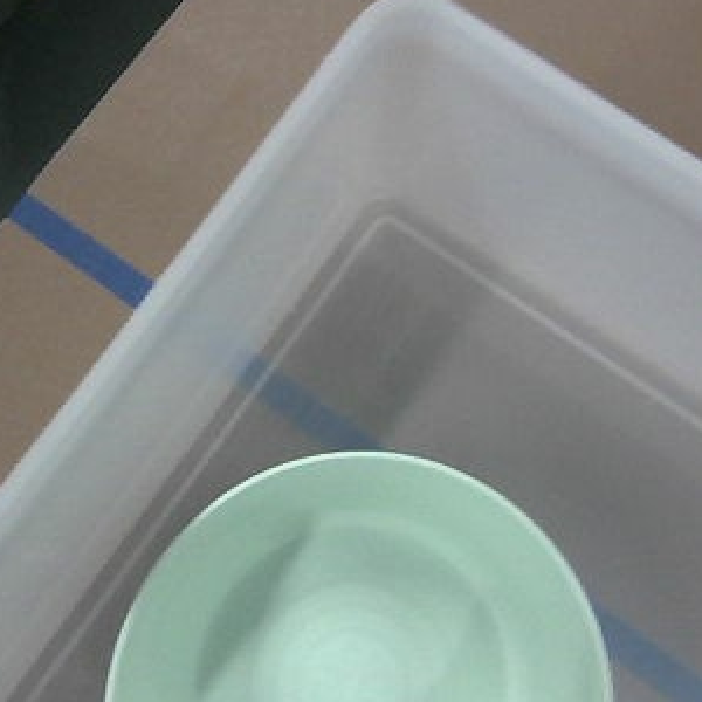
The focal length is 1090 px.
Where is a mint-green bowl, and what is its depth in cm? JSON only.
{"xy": [359, 656], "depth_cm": 30.2}
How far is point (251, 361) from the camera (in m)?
0.321
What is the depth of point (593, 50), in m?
0.349
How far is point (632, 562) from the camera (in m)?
0.310
